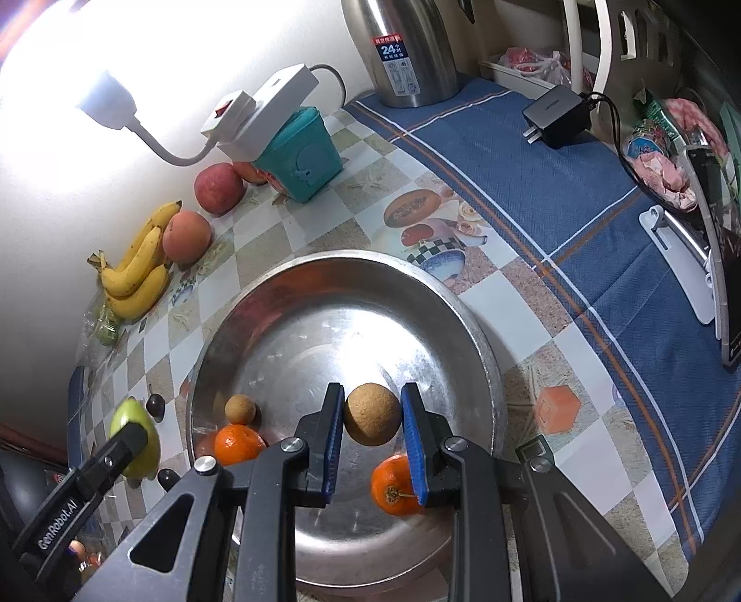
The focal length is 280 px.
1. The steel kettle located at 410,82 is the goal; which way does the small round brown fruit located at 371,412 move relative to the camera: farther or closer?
Farther.
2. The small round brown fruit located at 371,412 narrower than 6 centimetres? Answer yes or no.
Yes.
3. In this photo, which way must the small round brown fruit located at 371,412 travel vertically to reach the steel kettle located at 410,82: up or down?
Up.
